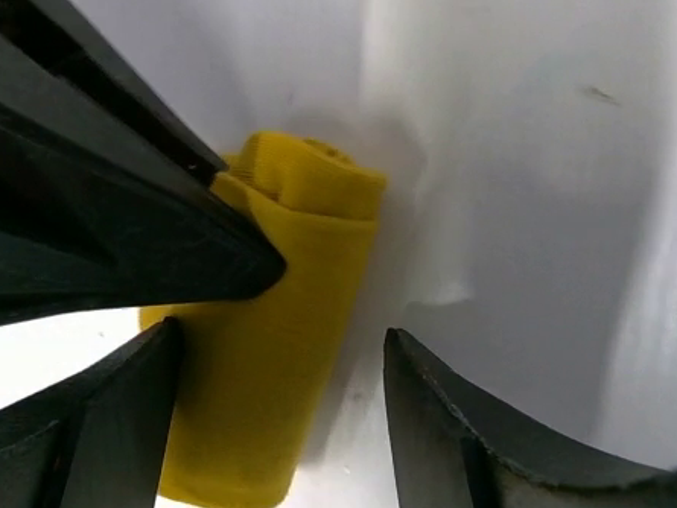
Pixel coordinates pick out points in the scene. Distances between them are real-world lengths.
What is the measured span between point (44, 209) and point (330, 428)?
3.94 inches

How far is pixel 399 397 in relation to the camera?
12.9cm

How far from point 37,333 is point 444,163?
170mm

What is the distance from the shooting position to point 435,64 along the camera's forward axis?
13.8cm

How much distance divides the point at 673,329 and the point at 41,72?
0.13m

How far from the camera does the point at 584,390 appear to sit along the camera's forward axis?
13.4 centimetres

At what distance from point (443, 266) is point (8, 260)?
0.09 m

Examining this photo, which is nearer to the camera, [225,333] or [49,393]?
[49,393]

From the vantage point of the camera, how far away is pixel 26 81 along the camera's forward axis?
86 mm

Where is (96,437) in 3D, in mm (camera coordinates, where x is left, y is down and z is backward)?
(37, 28, -87)

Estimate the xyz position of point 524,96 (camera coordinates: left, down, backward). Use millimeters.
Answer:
(-40, -34, -130)

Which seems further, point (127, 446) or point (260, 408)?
point (260, 408)

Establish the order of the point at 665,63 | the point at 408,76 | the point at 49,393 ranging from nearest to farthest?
1. the point at 49,393
2. the point at 665,63
3. the point at 408,76

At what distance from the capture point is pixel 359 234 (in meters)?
0.13

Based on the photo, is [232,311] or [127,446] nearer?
[127,446]

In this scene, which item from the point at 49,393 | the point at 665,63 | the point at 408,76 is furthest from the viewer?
the point at 408,76

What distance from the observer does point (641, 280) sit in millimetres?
126

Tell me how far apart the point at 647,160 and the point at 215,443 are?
0.11 metres

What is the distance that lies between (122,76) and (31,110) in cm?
3.8

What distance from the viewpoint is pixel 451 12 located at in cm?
13.4

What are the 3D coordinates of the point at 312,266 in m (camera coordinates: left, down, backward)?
(0.006, 0.003, -0.130)

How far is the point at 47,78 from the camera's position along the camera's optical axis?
90 millimetres

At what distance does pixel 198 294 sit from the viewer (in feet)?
0.41
